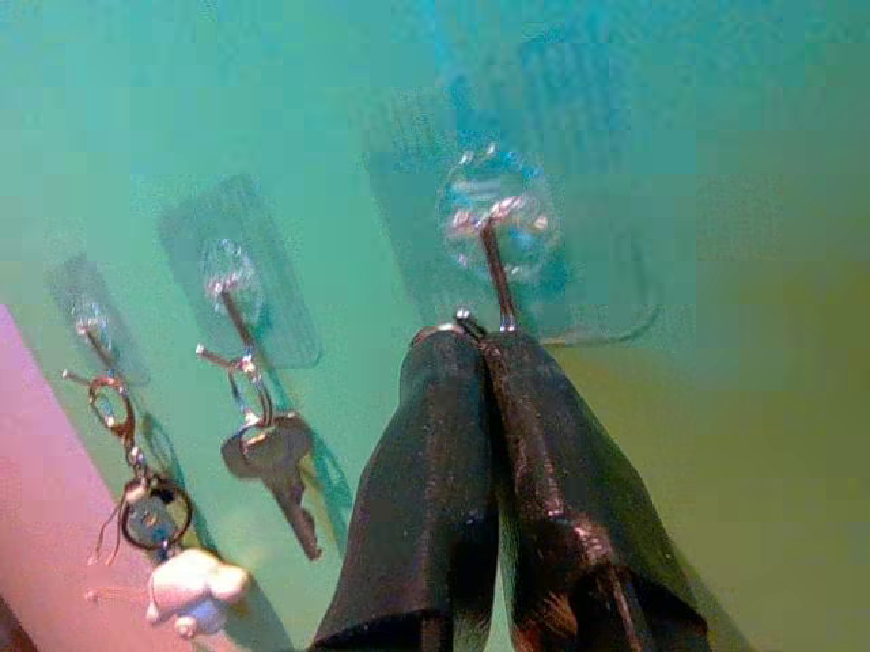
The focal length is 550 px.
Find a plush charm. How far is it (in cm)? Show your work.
Location: (192, 587)
Edge pixels: (151, 574), (225, 609)
Size in the image = sqrt((225 - 151)**2 + (609 - 574)**2) = 82 px
Real size ~ 3.5 cm
Depth = focal length * real size / size in the image = 550 * 3.5 / 82 = 23.5 cm
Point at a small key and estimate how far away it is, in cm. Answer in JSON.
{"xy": [267, 454], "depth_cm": 17.0}
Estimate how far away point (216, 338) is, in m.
0.18
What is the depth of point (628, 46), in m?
0.09
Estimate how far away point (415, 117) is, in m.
0.11
